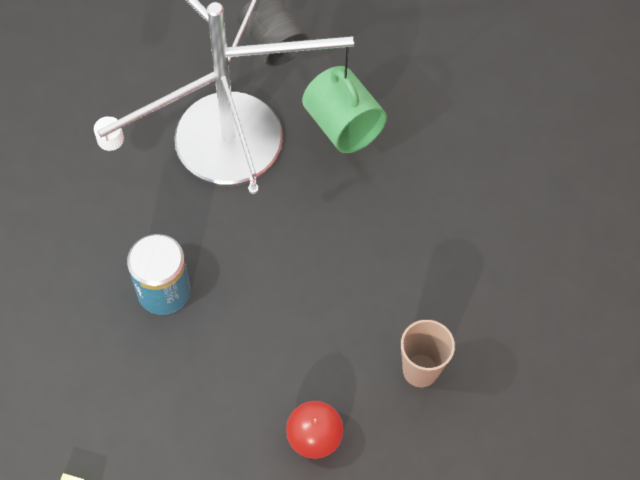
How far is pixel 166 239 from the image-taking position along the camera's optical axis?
5.022 feet

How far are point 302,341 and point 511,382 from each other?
28.8cm

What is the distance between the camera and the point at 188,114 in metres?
1.73

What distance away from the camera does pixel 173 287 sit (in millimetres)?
1532

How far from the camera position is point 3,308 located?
5.259ft

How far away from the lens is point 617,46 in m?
1.81

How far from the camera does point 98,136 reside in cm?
153.6

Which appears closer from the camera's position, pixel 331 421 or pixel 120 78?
pixel 331 421

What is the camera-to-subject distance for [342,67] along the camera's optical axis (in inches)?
64.06

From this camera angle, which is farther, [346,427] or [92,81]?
[92,81]

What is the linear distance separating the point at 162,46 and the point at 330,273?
1.513ft

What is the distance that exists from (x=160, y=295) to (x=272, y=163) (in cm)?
28.2

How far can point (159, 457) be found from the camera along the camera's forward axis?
151.5 cm

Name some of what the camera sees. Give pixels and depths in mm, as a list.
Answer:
- can [159,274]: 1509 mm

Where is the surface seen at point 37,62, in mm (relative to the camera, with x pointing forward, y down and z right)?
(1780, -272, -432)

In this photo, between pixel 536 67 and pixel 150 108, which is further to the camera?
pixel 536 67

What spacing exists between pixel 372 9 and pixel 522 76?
0.26 m

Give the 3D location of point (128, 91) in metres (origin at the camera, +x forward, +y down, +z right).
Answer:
(1.760, -0.225, -0.290)
